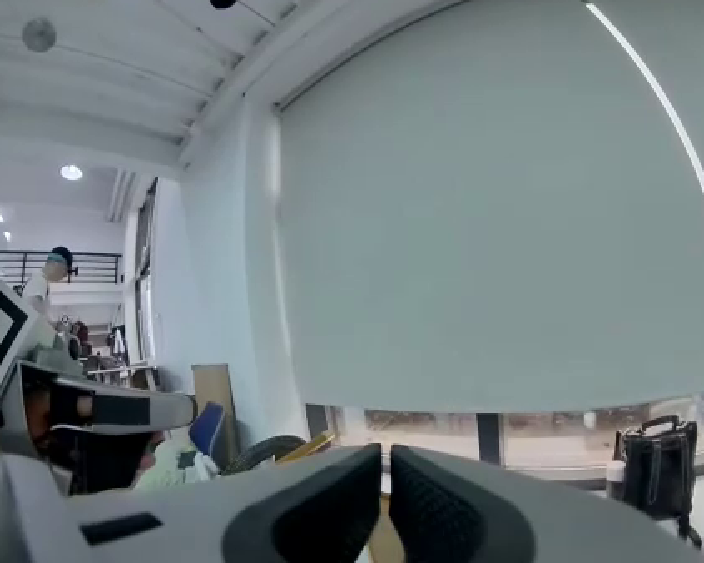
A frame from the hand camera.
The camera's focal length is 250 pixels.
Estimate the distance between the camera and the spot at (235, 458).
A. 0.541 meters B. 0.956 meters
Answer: B
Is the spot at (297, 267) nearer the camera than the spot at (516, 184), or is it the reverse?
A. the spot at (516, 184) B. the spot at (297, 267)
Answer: A
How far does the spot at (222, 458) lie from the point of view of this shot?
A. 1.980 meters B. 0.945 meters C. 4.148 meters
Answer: B
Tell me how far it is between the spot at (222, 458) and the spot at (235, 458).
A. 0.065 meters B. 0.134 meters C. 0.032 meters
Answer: A
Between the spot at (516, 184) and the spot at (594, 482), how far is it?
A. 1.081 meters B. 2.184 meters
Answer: A
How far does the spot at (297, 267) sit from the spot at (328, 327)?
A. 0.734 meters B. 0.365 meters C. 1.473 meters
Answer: B
